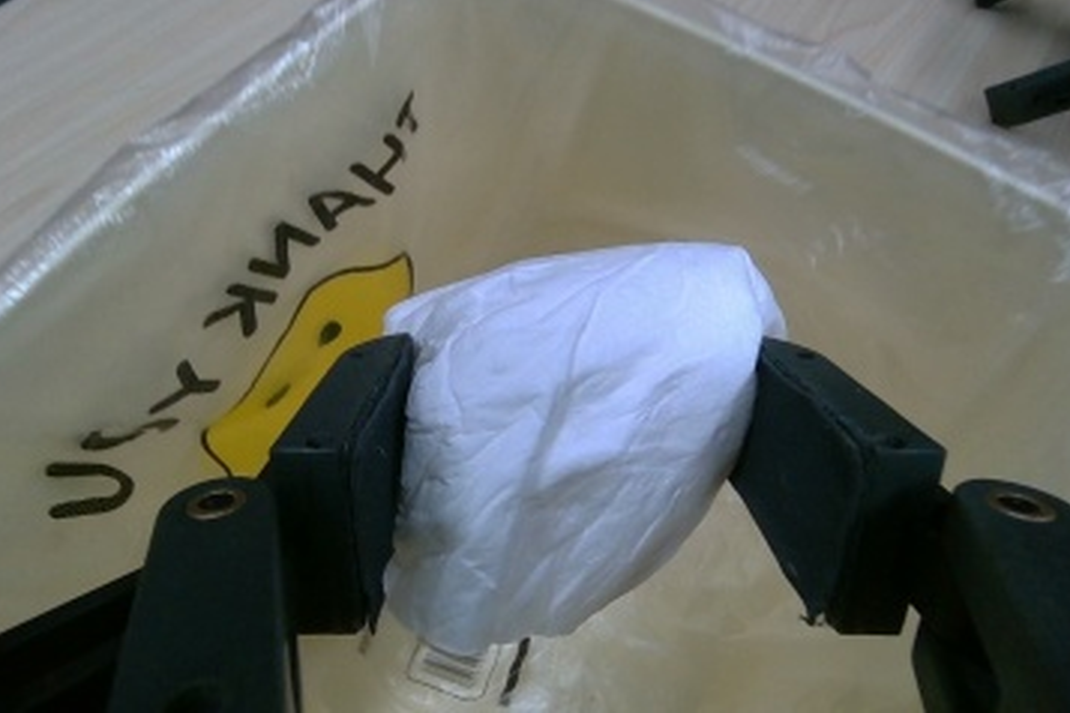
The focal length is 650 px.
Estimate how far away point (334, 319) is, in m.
0.17
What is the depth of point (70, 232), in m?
0.10
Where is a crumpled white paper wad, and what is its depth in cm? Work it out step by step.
Location: (576, 444)
Endpoints: (406, 450), (735, 450)
Span in the image = 735 − 406 = 329 px
Actual span ≈ 4.8 cm
Distance from the camera = focal length × actual span ÷ span in the image = 650 × 4.8 ÷ 329 = 9.5 cm
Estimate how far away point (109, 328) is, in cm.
11.0
